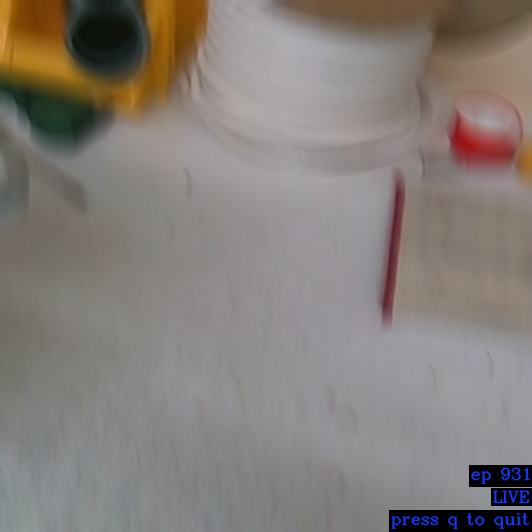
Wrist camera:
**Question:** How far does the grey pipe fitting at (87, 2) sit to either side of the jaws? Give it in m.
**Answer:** Roughly 0.118 m left.

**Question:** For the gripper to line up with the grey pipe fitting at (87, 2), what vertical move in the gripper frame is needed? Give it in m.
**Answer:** Estimate: 0.051 m up.

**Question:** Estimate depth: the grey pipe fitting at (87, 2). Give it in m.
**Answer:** The grey pipe fitting at (87, 2) sits about 0.417 m away.

